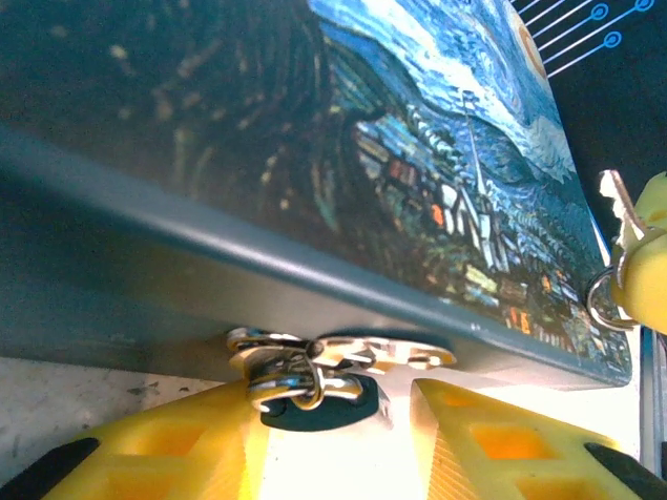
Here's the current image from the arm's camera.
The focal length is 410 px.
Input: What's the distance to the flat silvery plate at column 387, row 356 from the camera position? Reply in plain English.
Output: Depth: 0.058 meters.
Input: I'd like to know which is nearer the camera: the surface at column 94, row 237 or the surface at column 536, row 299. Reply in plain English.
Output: Going with the surface at column 94, row 237.
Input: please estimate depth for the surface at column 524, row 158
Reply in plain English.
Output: About 0.088 meters from the camera.
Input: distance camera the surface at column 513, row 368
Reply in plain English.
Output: Looks like 0.068 meters.
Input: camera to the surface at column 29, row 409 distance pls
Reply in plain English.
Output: 0.076 meters, roughly.
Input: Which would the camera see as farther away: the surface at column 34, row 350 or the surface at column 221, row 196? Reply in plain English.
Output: Probably the surface at column 34, row 350.
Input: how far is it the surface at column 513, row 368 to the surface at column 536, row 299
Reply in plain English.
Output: It comes to 0.012 meters.
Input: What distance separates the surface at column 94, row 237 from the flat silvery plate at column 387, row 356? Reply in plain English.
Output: About 0.041 meters.
